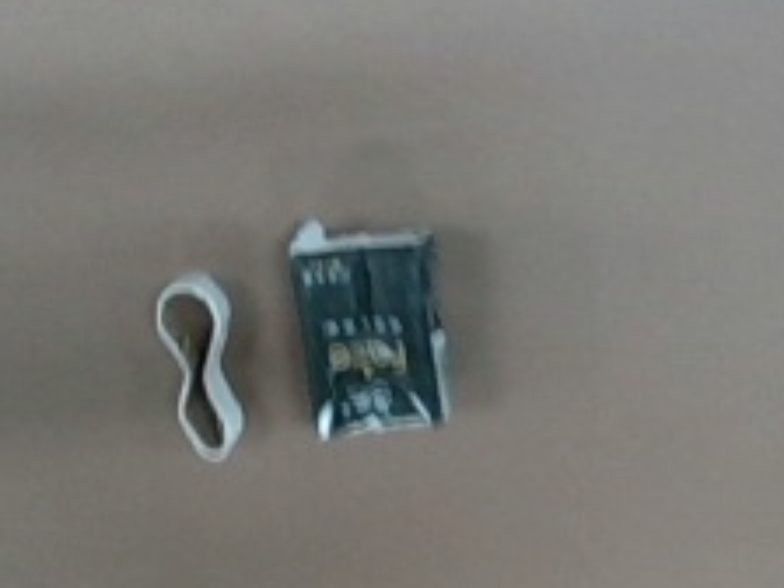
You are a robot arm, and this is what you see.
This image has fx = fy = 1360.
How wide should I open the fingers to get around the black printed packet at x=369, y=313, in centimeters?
Around 5.0 cm.

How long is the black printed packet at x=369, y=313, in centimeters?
Around 7.5 cm.

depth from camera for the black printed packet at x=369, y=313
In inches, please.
Around 19.5 in.

